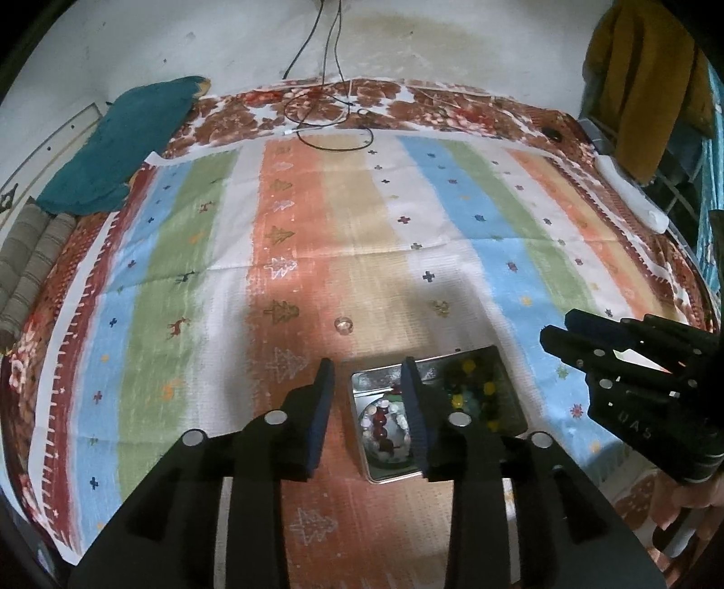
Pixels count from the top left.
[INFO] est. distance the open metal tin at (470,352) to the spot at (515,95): 120.8 cm
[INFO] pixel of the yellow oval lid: no yellow oval lid visible
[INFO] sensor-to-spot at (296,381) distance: 26.2 cm
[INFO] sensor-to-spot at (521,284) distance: 36.7 cm
